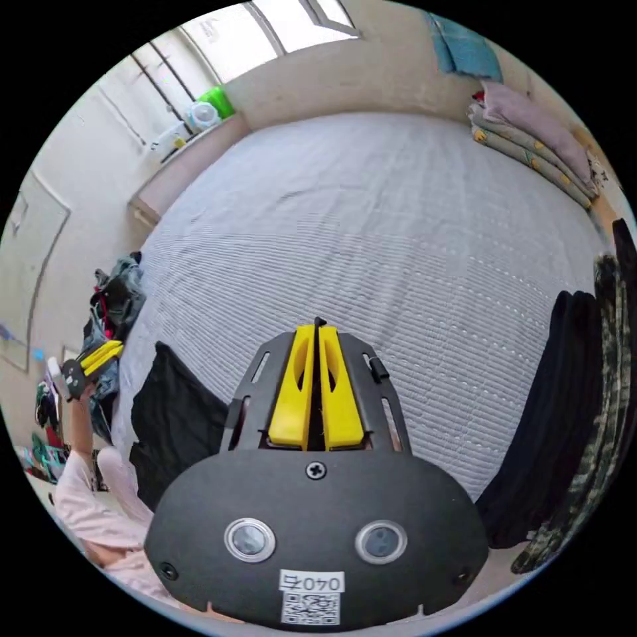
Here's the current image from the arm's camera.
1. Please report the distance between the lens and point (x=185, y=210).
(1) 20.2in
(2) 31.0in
(2)
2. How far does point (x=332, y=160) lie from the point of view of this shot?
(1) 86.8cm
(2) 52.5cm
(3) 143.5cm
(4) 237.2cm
(2)
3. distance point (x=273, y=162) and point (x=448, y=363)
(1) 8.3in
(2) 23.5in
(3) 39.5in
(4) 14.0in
(3)
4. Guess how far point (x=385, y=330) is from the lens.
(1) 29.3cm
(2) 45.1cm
(1)
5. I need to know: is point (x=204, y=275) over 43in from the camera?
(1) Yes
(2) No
(2)
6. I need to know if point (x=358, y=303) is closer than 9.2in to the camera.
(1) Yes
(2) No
(2)
